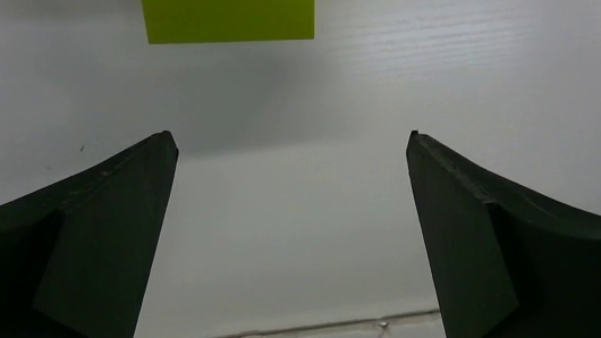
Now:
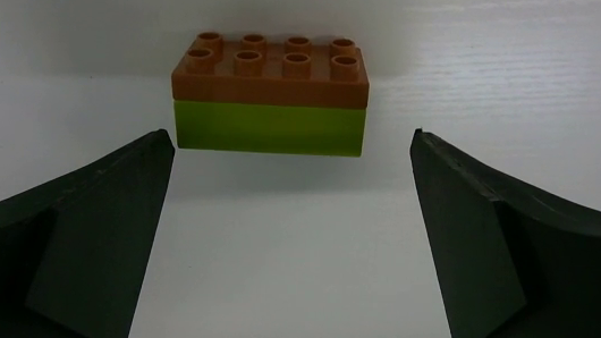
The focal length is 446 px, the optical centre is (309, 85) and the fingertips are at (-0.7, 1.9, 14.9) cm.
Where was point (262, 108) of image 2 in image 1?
out of view
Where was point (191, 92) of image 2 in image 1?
out of view
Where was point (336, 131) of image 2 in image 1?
[288, 15]
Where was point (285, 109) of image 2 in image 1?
out of view
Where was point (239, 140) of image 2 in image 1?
[204, 30]
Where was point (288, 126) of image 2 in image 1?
[247, 14]
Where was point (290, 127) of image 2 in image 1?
[249, 14]
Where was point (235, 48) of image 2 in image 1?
out of view
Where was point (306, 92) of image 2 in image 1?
out of view
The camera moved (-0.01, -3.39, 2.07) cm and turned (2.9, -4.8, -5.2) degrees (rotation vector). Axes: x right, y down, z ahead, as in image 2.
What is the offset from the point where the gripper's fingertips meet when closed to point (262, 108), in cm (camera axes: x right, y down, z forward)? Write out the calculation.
In image 1: out of view, so can't triangulate
Depth: about 14.8 cm
Right of the camera = (x - centre x) * depth / focal length = (262 - 309) * 14.8 / 446 = -1.6 cm
Down from the camera = (y - centre y) * depth / focal length = (108 - 85) * 14.8 / 446 = 0.8 cm
Offset = (right, down, depth) - fingertips = (-1.6, 0.8, 14.8) - (-0.7, 1.9, 14.9) = (-0.9, -1.1, -0.1) cm
Is that point where the fingertips would close? maybe
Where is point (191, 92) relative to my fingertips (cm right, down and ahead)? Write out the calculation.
In image 1: out of view, so can't triangulate
Depth: about 14.5 cm
Right of the camera = (x - centre x) * depth / focal length = (191 - 309) * 14.5 / 446 = -3.8 cm
Down from the camera = (y - centre y) * depth / focal length = (92 - 85) * 14.5 / 446 = 0.2 cm
Offset = (right, down, depth) - fingertips = (-3.8, 0.2, 14.5) - (-0.7, 1.9, 14.9) = (-3.1, -1.7, -0.4) cm
Is that point where the fingertips would close? maybe
